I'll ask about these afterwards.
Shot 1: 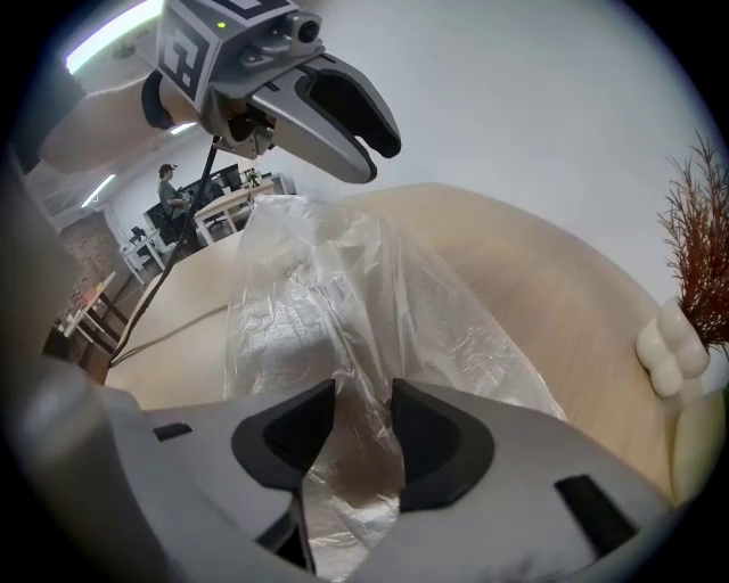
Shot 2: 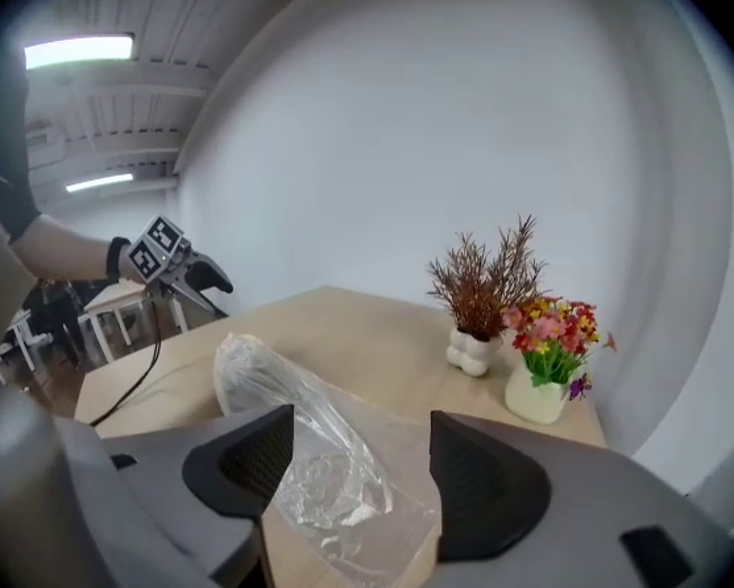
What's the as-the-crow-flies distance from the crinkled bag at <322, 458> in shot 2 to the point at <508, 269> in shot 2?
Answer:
393 mm.
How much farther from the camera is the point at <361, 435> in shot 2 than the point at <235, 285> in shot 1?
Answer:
36 mm.
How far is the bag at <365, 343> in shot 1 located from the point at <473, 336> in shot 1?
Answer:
95 mm.
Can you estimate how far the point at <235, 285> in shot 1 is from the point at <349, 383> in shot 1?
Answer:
199 mm.
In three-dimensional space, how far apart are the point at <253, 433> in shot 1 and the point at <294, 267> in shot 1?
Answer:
183 mm.
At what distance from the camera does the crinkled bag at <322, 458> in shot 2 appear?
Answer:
198 mm.
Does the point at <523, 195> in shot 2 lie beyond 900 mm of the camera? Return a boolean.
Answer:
False
